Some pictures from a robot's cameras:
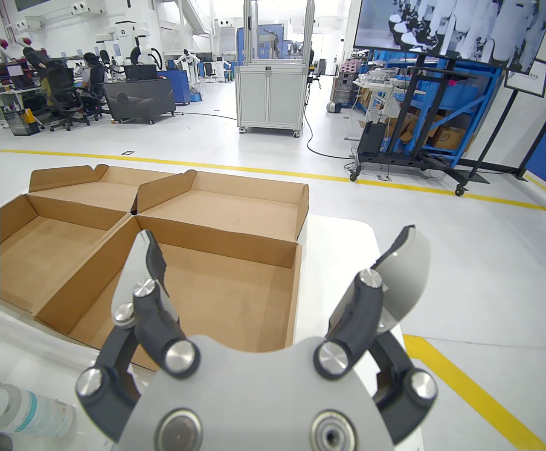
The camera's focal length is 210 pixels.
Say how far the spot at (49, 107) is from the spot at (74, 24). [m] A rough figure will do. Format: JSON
{"answer_m": 2.3}
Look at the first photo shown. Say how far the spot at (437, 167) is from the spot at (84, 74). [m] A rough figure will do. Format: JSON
{"answer_m": 5.3}
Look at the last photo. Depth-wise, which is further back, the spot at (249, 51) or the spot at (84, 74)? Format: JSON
{"answer": "spot at (84, 74)"}
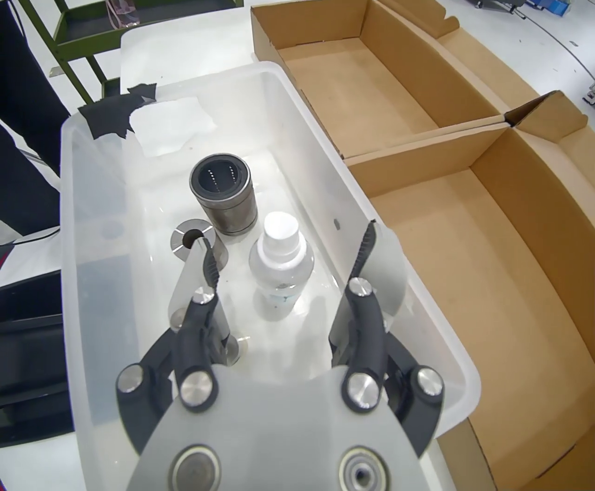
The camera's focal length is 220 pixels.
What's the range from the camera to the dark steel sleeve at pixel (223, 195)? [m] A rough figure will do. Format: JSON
{"answer_m": 0.2}
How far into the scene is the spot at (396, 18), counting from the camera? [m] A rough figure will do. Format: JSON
{"answer_m": 0.3}
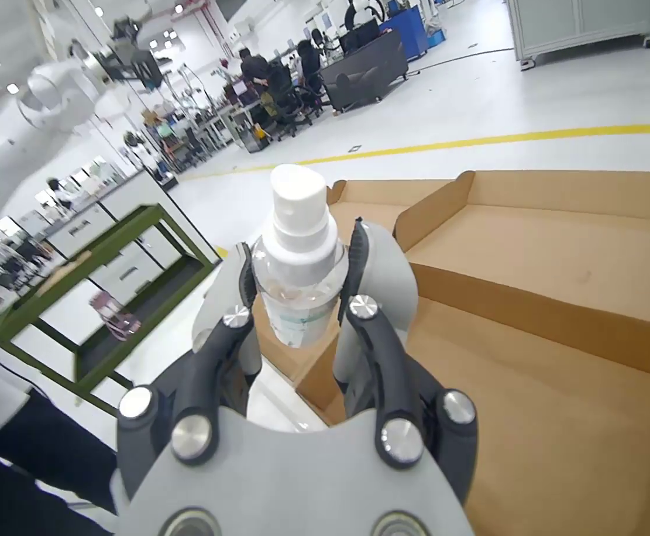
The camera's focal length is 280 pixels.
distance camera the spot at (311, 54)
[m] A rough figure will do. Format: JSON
{"answer_m": 3.9}
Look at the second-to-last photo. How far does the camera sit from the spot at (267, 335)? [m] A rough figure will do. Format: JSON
{"answer_m": 0.2}
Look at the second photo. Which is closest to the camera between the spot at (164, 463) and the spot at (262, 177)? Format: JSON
{"answer": "spot at (164, 463)"}
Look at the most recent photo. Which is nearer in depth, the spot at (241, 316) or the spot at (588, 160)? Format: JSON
{"answer": "spot at (241, 316)"}
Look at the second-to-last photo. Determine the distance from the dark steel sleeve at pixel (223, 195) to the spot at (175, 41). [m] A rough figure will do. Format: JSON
{"answer_m": 0.4}
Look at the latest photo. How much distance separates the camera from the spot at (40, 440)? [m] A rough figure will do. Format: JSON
{"answer_m": 0.6}
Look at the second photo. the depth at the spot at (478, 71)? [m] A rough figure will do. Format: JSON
{"answer_m": 0.4}
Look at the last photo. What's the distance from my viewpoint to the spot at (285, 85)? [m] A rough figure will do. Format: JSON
{"answer_m": 4.1}
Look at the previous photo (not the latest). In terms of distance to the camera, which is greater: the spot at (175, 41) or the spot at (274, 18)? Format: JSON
{"answer": "spot at (175, 41)"}
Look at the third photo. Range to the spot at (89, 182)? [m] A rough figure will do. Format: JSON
{"answer_m": 4.9}
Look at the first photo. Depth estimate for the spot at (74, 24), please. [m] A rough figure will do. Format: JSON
{"answer_m": 3.7}
